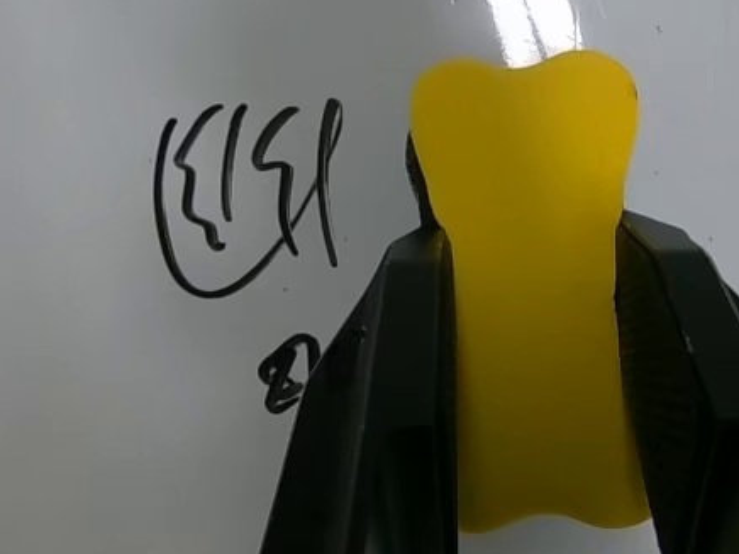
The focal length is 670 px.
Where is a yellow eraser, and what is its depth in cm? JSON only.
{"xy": [527, 283], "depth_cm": 8.8}
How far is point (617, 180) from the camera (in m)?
0.092
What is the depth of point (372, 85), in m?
0.120
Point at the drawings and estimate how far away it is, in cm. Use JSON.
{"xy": [250, 207], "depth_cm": 11.9}
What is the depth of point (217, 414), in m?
0.117
